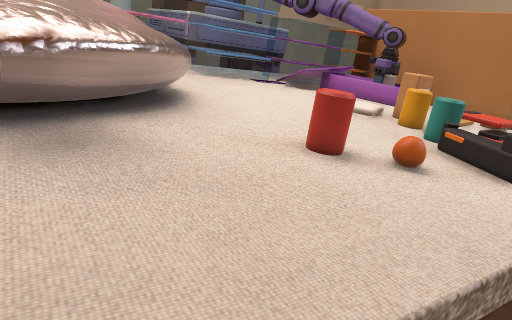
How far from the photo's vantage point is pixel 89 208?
297 millimetres

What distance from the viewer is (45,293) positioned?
0.20 m

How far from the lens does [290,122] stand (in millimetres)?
754

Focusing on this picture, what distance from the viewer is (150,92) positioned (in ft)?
2.73

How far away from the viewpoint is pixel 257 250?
10.87 inches

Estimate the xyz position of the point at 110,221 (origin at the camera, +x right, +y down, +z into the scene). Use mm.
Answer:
(-114, 48, 283)

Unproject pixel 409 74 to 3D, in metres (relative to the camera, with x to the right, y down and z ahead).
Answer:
(0.422, -0.235, 0.993)

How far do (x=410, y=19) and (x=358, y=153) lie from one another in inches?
50.47

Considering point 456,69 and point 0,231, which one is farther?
point 456,69

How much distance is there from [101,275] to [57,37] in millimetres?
397

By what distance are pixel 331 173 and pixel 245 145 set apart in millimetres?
137

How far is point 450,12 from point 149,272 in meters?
1.63

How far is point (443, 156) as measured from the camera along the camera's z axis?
67.4 centimetres

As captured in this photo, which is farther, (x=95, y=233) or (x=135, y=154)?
(x=135, y=154)

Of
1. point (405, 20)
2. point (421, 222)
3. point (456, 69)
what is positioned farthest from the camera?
point (405, 20)

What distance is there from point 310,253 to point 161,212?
129 mm

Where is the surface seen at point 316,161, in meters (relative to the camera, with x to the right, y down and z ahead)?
(0.087, 0.002, 0.519)

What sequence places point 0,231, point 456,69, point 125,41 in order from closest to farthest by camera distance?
point 0,231
point 125,41
point 456,69

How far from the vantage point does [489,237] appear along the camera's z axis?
36.4cm

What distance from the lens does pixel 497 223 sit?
1.320 feet

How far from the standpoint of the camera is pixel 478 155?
2.030ft

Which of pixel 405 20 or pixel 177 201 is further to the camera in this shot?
pixel 405 20

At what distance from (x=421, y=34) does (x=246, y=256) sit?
1.61 metres
